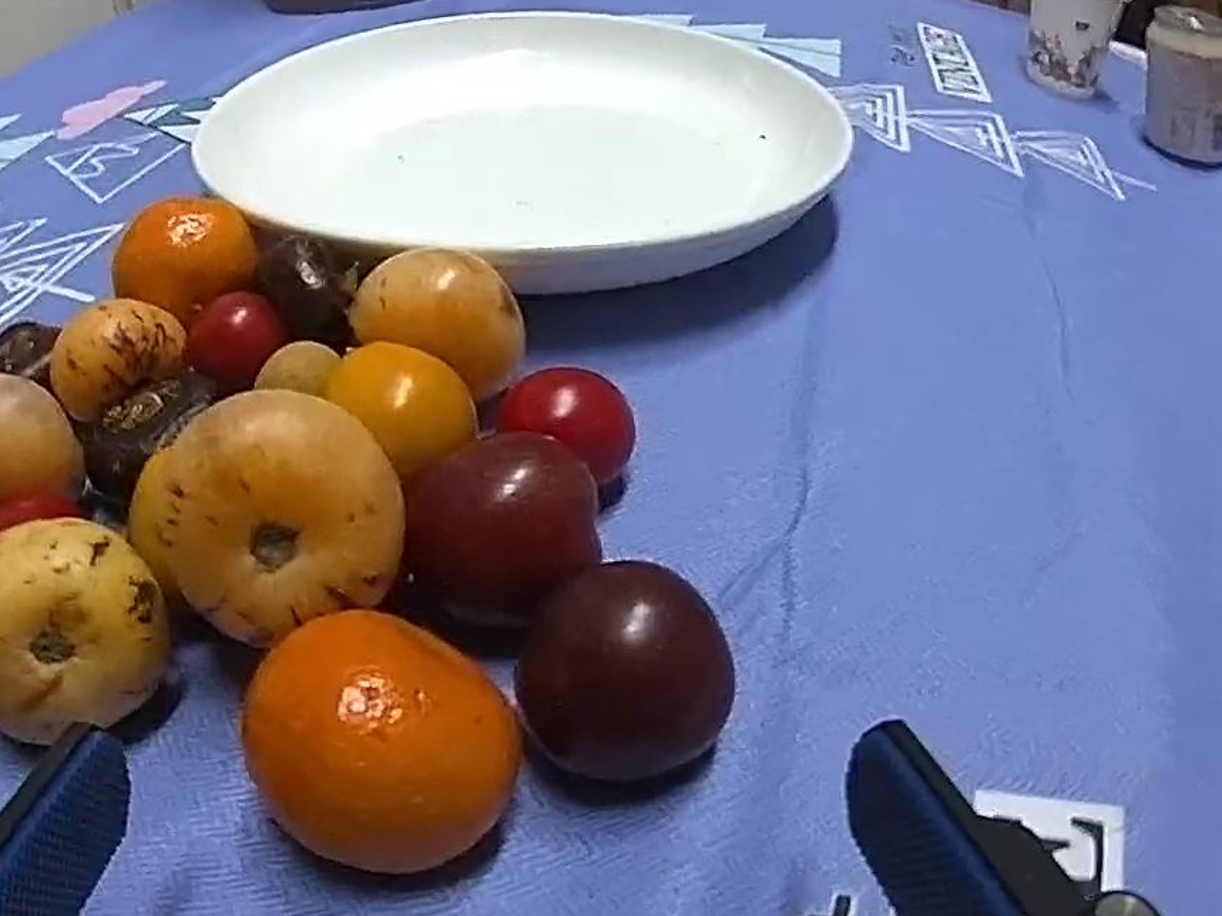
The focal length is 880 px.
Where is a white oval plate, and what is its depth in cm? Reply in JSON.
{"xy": [587, 151], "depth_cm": 34.5}
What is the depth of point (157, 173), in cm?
38.1
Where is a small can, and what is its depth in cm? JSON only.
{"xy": [1181, 138], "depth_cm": 37.5}
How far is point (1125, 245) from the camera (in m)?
0.30
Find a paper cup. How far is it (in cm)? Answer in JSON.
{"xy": [1070, 9], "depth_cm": 41.2}
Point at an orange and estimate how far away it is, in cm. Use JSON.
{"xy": [382, 748], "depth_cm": 12.6}
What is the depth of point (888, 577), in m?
0.19
